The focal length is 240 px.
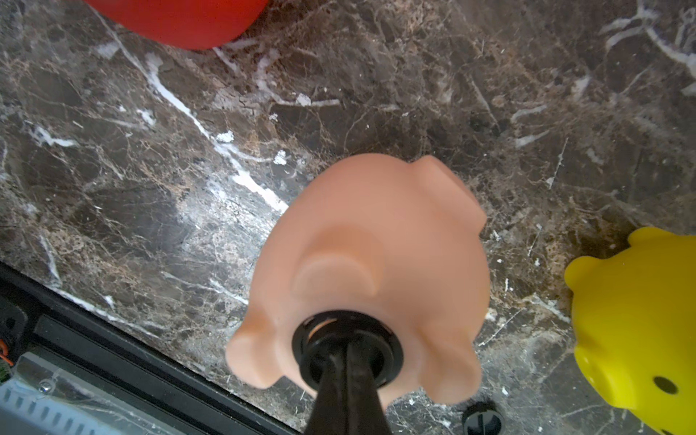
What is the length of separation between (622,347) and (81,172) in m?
0.362

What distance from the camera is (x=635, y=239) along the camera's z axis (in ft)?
0.580

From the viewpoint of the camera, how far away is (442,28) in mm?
153

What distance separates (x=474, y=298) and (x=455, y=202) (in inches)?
1.35

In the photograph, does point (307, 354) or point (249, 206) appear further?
point (249, 206)

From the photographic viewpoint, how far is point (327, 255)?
75 mm

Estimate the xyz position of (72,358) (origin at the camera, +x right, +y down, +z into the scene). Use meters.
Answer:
(-0.236, 0.114, 0.209)

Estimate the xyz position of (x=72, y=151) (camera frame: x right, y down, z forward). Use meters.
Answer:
(-0.193, -0.043, 0.171)

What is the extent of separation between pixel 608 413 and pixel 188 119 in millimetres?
420

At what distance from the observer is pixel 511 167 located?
17.2 cm

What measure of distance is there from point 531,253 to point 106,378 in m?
0.371

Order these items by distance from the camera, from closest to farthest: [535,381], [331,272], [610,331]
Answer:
1. [331,272]
2. [610,331]
3. [535,381]

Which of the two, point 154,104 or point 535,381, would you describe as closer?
point 154,104

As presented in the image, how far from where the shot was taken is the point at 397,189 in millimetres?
95

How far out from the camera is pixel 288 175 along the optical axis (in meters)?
0.174

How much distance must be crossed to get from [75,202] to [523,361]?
0.376 meters

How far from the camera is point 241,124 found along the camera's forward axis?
16.6 cm

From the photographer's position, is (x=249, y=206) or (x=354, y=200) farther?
(x=249, y=206)

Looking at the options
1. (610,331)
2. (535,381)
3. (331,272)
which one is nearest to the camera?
(331,272)

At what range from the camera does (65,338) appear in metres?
0.204

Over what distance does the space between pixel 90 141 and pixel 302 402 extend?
0.255 meters

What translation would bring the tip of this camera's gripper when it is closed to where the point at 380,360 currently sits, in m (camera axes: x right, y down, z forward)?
(0.012, 0.000, -0.003)

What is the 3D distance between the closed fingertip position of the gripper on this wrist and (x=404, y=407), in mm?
177

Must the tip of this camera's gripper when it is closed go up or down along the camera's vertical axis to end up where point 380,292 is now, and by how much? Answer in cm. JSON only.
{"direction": "up", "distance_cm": 2.7}

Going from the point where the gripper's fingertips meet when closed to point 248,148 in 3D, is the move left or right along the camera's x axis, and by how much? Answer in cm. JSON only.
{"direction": "left", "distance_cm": 6.9}

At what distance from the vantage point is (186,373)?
0.214 metres

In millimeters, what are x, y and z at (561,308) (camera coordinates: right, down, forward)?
(175, 70, 198)
